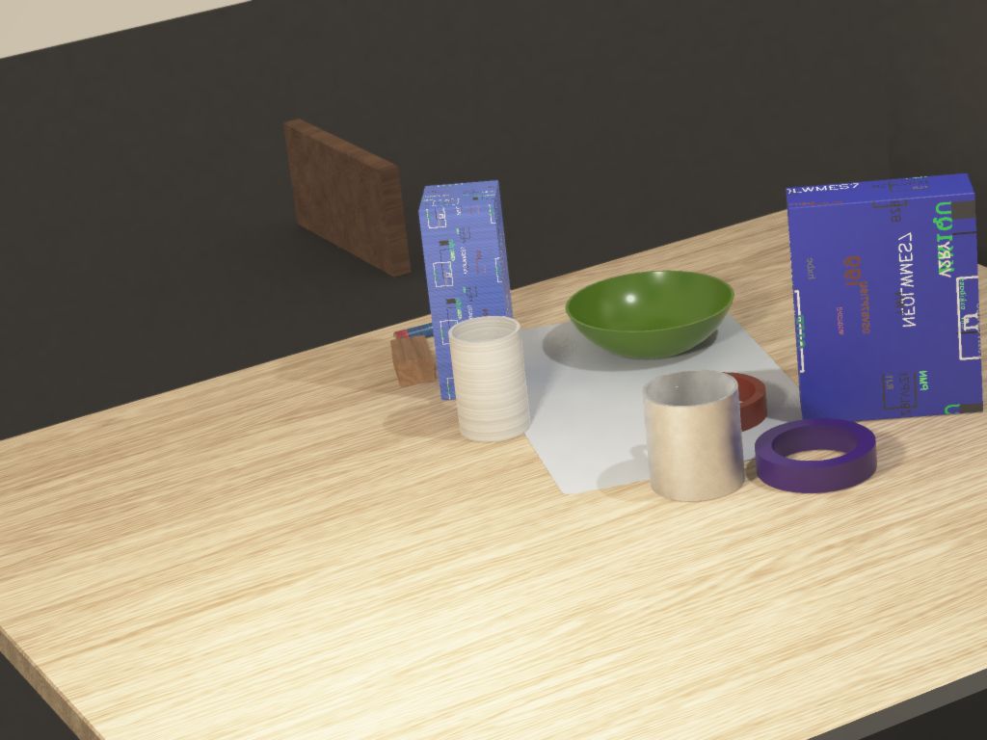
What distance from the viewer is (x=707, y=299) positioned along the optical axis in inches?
105.38

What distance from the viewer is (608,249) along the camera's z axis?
5.07 metres

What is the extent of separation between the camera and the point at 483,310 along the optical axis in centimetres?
253.9

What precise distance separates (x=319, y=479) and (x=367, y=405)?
169mm

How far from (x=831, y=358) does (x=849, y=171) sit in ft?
9.84

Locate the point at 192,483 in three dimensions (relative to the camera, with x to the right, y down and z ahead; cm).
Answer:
(-27.7, 10.4, 245.9)

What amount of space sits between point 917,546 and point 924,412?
26.2cm

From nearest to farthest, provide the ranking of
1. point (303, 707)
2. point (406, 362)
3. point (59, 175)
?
point (303, 707) < point (406, 362) < point (59, 175)

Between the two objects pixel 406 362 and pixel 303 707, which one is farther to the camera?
pixel 406 362

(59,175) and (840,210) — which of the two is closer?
(840,210)

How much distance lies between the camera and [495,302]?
2.54 meters

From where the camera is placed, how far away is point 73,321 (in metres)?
5.01

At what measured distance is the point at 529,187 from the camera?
5.47 metres

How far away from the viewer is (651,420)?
90.67 inches

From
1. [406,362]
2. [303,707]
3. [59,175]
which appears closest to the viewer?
[303,707]

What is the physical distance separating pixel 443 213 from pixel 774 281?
443 mm

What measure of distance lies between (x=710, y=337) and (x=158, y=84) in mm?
4044

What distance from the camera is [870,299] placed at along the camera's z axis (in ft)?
7.82

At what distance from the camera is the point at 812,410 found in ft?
7.96

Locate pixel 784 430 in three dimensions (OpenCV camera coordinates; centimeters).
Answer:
(25.7, 5.3, 236.9)

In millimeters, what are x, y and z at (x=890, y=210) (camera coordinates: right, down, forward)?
(349, -140, 2351)

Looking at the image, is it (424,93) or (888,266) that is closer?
(888,266)

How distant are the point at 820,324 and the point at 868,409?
9.4cm
